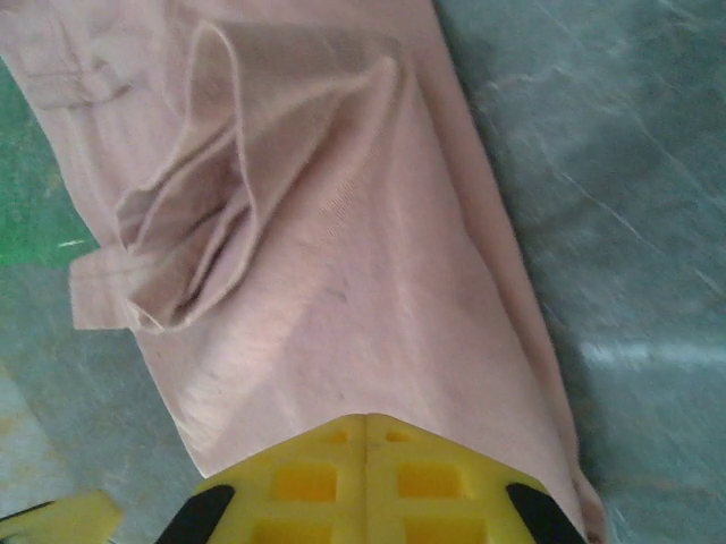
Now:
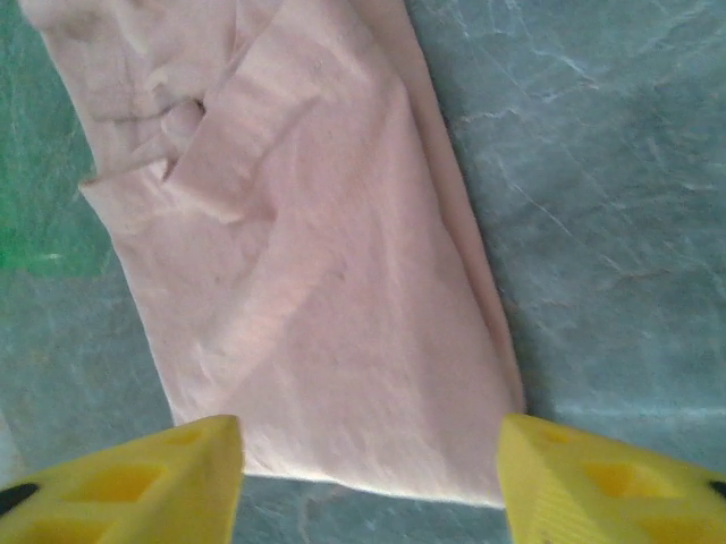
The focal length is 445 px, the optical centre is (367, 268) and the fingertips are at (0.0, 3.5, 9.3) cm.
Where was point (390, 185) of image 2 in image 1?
[395, 189]
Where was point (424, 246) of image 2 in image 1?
[442, 269]
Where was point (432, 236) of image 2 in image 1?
[452, 254]
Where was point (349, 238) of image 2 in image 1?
[349, 253]
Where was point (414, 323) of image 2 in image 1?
[432, 360]
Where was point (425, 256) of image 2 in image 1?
[444, 283]
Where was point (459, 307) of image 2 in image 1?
[491, 342]
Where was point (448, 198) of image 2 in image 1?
[473, 197]
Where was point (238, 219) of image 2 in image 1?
[218, 233]
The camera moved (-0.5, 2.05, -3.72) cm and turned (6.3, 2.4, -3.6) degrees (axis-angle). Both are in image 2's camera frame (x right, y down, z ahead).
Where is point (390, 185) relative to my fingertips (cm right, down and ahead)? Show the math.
Match in image 1: (395, 189)
Lens distortion: small
Corrected for the turn = (395, 189) rotated by (-6.3, -2.4, 3.6) degrees = (379, 240)
Disparity in y = 240 - 185 = 55 px
Pixels from centre = 240 - 268 = -28 px
Depth = (focal length * move down - pixels from centre * move ahead) / disparity = (445 * 2.05 - (-28) * (-3.72)) / 55 = (912.25 - 104.16) / 55 = 808.09 / 55 = 14.7 cm
Right of the camera = (x - centre x) * depth / focal length = (390 - 367) * 14.7 / 445 = 0.8 cm
Down from the camera = (y - centre y) * depth / focal length = (185 - 268) * 14.7 / 445 = -2.7 cm
From the fingertips = (right, down, depth) - fingertips = (0.8, -2.7, 14.7) - (0.0, 3.5, 9.3) = (0.8, -6.2, 5.4) cm
Would the fingertips close on that exact spot? no
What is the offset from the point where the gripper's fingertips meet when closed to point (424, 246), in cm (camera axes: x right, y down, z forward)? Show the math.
Match in image 1: (442, 269)
Lens distortion: small
Corrected for the turn = (442, 269) rotated by (-6.3, -2.4, 3.6) degrees = (422, 322)
Disparity in y = 322 - 246 = 76 px
Pixels from centre = 322 - 268 = 54 px
Depth = (focal length * move down - pixels from centre * move ahead) / disparity = (445 * 2.05 - 54 * (-3.72)) / 76 = (912.25 - (-200.88)) / 76 = 1113.13 / 76 = 14.6 cm
Right of the camera = (x - centre x) * depth / focal length = (424 - 367) * 14.6 / 445 = 1.9 cm
Down from the camera = (y - centre y) * depth / focal length = (246 - 268) * 14.6 / 445 = -0.7 cm
From the fingertips = (right, down, depth) - fingertips = (1.9, -0.7, 14.6) - (0.0, 3.5, 9.3) = (1.9, -4.2, 5.3) cm
Would the fingertips close on that exact spot? no
